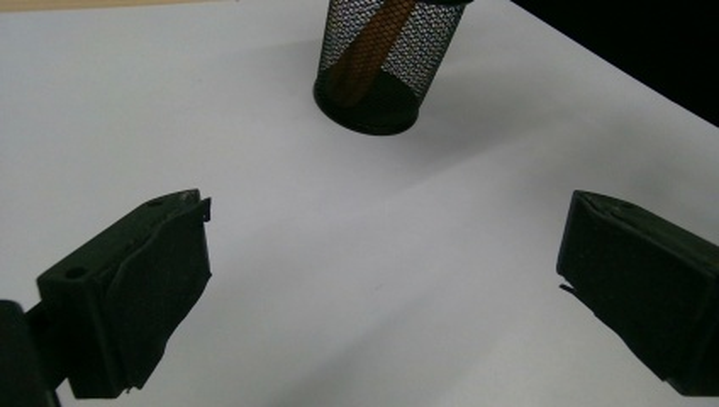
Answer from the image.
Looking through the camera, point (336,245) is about 197 millimeters away.
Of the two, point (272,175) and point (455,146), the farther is point (455,146).
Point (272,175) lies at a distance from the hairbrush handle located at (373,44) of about 100 millimeters.
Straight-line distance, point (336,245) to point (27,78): 210 millimeters.
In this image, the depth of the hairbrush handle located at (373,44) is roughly 222 millimeters.
